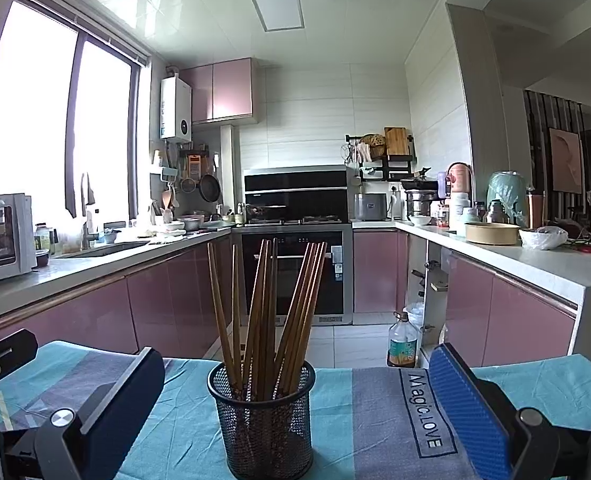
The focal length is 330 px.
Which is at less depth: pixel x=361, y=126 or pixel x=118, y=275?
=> Pixel x=118, y=275.
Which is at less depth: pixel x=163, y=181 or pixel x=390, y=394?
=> Pixel x=390, y=394.
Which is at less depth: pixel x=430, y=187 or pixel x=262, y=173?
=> Pixel x=430, y=187.
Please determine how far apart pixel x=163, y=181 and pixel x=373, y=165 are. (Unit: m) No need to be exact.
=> Roughly 1.8 m.
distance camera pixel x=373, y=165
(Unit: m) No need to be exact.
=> Roughly 2.8 m.
